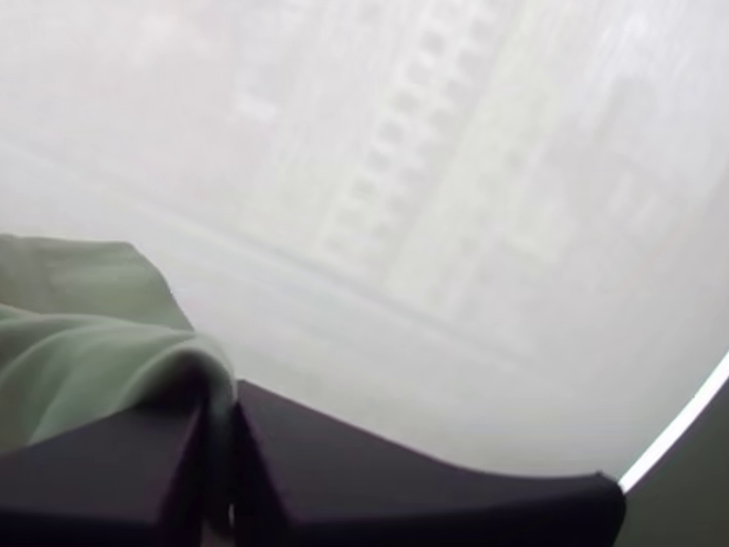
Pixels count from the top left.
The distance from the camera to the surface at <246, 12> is 19 in.
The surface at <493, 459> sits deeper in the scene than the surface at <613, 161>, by 7 in.
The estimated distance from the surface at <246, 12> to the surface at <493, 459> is 25 in.
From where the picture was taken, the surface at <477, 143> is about 21 in away.
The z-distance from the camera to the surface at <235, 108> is 21 in.
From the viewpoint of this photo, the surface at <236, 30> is 20 in away.
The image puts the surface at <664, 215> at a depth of 22 in.
